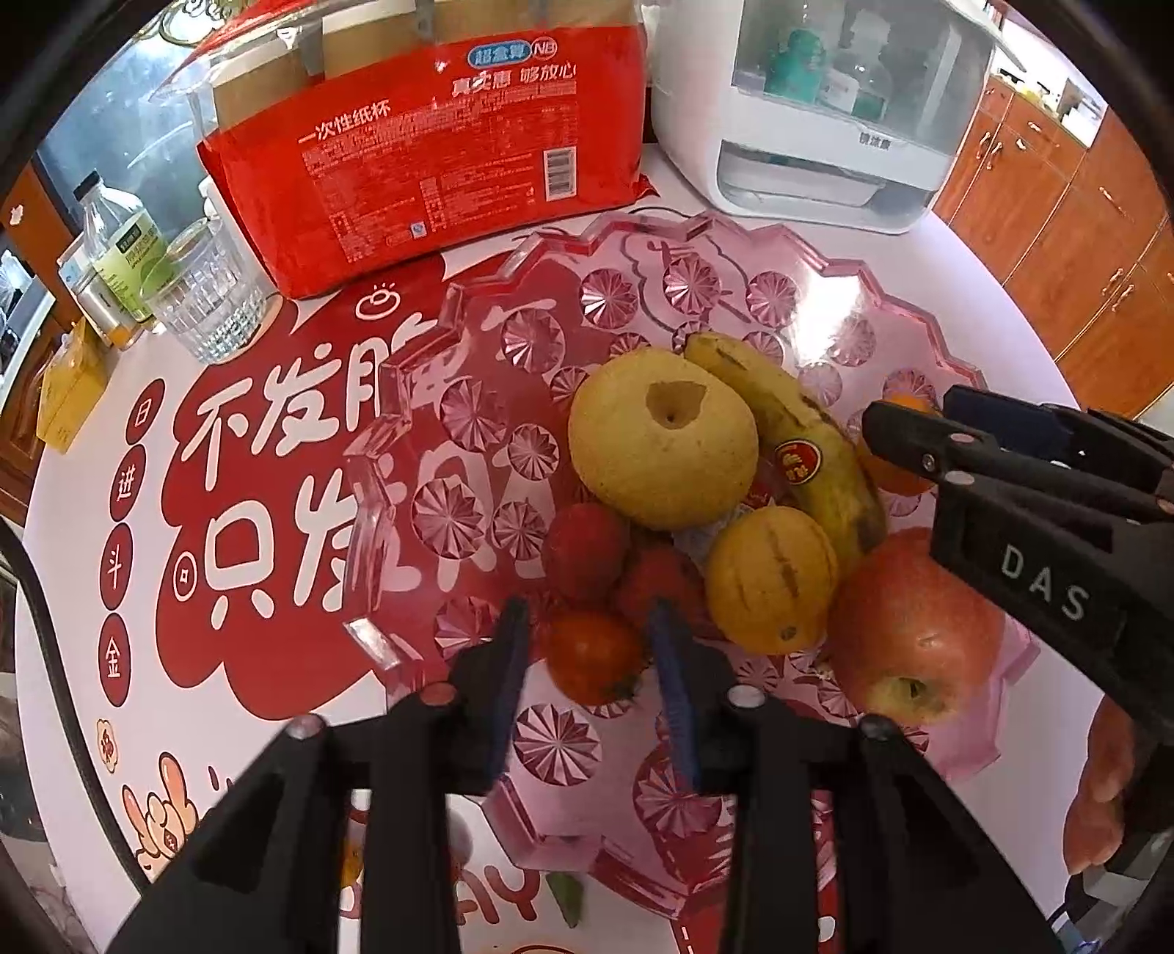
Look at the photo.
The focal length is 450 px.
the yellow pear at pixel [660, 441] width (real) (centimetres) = 7.0
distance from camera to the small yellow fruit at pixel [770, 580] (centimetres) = 13.1
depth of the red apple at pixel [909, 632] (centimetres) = 9.8
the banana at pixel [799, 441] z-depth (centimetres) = 16.4
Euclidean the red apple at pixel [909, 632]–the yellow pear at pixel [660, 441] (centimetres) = 9.7
